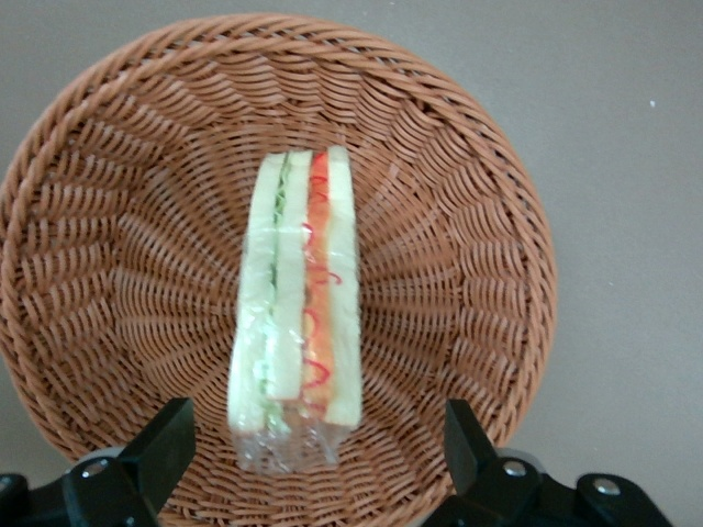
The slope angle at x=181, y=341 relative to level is 4 deg.
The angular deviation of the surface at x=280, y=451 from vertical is 75 deg.
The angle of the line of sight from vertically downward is 12 deg.
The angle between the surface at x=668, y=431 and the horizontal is 0 deg.
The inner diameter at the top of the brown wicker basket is 26.3 cm.
